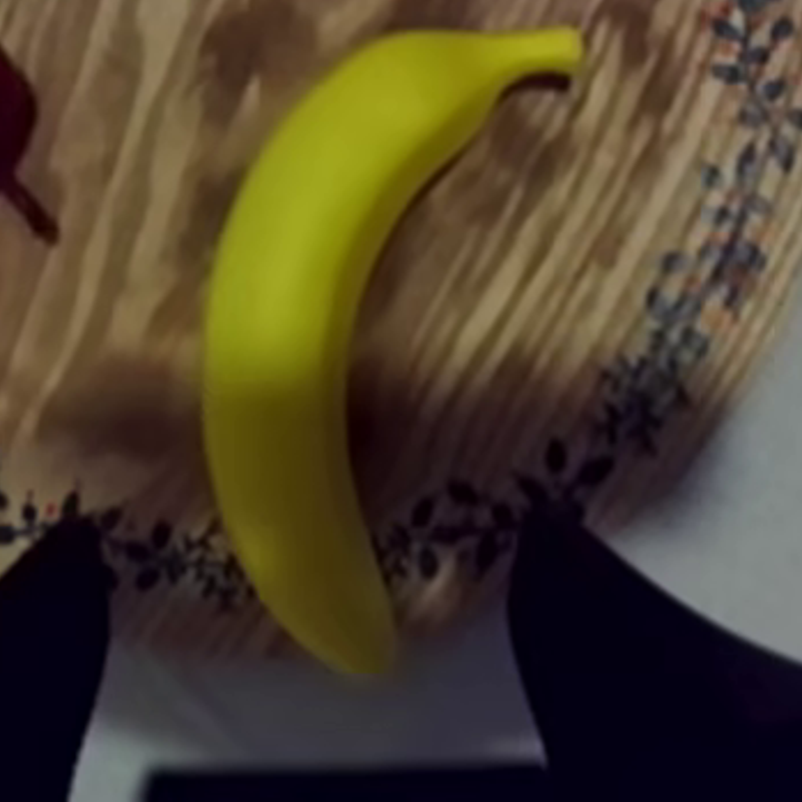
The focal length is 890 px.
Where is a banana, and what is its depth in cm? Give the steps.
Location: (297, 375)
Edge pixels: (259, 593), (439, 30)
Size in the image = sqrt((439 - 259)**2 + (593 - 30)**2) = 591 px
True size ~ 13.6 cm
Depth = focal length * true size / size in the image = 890 * 13.6 / 591 = 20.5 cm
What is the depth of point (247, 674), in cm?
23.8
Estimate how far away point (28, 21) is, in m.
0.234
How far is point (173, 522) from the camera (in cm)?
22.7
